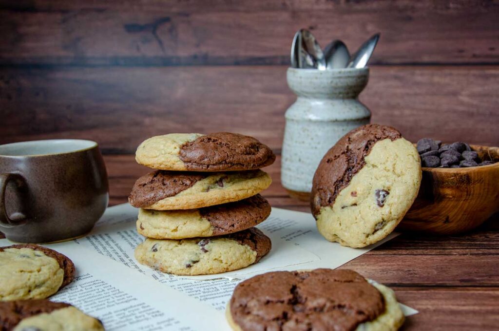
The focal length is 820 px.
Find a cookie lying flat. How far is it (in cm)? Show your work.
Pixel: (195, 189)
Edges: (130, 194), (271, 182)
Size in pixels = sqrt((271 - 130)^2 + (194 - 182)^2) = 142 px
True size ≈ 8.4 cm
Distance = focal length * true size / size in pixels = 820 * 8.4 / 142 = 48.5 cm
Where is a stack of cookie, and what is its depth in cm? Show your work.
Pixel: (202, 202)
Edges: (181, 274), (222, 132)
Size in pixels = sqrt((222 - 181)^2 + (274 - 132)^2) = 148 px
True size ≈ 8.8 cm
Distance = focal length * true size / size in pixels = 820 * 8.8 / 148 = 48.8 cm
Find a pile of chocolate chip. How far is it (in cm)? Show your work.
Pixel: (448, 155)
Edges: (416, 148), (493, 162)
Size in pixels = sqrt((493 - 416)^2 + (162 - 148)^2) = 78 px
True size ≈ 5.2 cm
Distance = focal length * true size / size in pixels = 820 * 5.2 / 78 = 54.7 cm
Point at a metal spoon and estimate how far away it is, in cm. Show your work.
Pixel: (310, 52)
Edges: (303, 29), (318, 69)
Size in pixels = sqrt((318 - 303)^2 + (69 - 29)^2) = 43 px
True size ≈ 3.4 cm
Distance = focal length * true size / size in pixels = 820 * 3.4 / 43 = 64.8 cm
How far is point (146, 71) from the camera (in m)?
0.778
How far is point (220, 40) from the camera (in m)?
0.761
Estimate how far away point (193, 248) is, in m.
0.492
